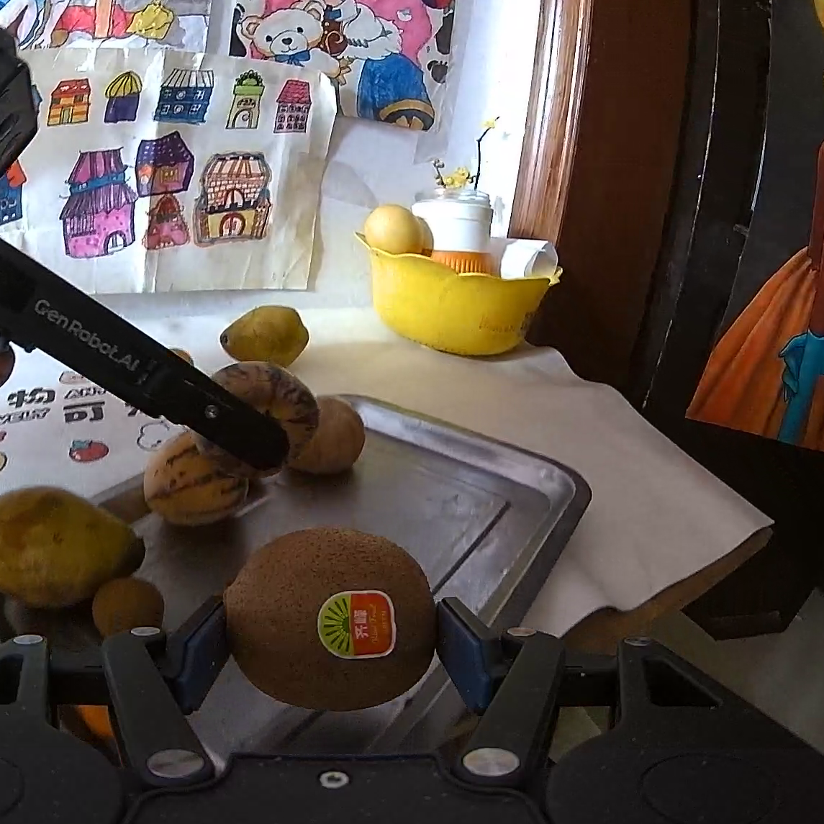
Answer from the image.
Operator: If you flipped this picture across its horizontal axis, on which side of the small brown fruit at (129, 607) would the kiwi at (330, 622) be: left or right?
Robot: right
Operator: Reading this image like a line of Arabic text, which would you reach first, the kiwi at (330, 622) or the mango-like yellow fruit at (52, 545)?
Robot: the kiwi
Operator: Would the mango-like yellow fruit at (52, 545) need a longer hook than the kiwi at (330, 622) to pull it in to the camera?
Robot: yes
